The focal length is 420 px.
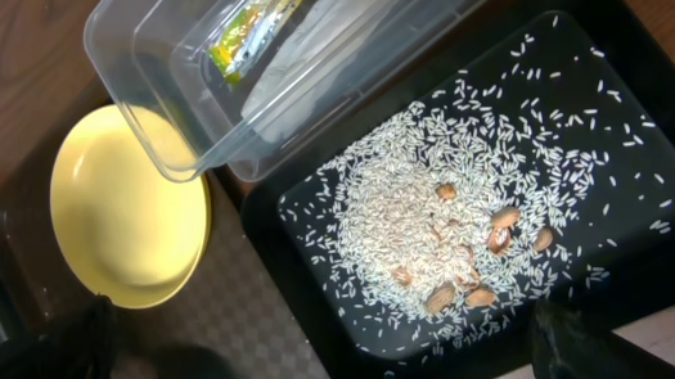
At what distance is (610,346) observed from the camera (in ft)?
0.244

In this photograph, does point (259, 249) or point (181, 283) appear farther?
point (181, 283)

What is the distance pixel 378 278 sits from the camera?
0.317m

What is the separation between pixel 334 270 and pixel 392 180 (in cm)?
8.5

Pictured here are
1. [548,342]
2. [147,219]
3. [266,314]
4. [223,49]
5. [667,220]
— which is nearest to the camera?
[548,342]

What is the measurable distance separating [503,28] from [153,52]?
245 millimetres

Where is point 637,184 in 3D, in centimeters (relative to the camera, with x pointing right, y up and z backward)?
(18.1, 0.3, -25.9)

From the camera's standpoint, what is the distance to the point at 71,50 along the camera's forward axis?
15.81 inches

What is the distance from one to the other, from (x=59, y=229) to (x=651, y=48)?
49.6 centimetres

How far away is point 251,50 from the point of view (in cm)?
31.0

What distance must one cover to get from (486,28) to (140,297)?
0.365m

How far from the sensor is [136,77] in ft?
0.910

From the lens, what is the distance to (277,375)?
353 millimetres

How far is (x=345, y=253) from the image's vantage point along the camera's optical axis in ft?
1.063

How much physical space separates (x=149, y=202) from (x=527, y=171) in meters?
0.316

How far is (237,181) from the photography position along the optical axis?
349mm

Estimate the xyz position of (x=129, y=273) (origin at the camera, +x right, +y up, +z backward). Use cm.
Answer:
(-20.1, -8.1, -39.4)

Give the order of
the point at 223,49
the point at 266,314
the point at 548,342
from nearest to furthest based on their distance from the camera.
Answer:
the point at 548,342 → the point at 223,49 → the point at 266,314

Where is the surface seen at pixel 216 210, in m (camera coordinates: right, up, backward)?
(-0.105, -0.018, -0.359)

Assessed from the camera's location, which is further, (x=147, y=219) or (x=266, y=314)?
(x=147, y=219)

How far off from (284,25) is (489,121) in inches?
6.33

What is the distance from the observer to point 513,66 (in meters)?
0.275

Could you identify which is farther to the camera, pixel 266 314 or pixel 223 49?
pixel 266 314
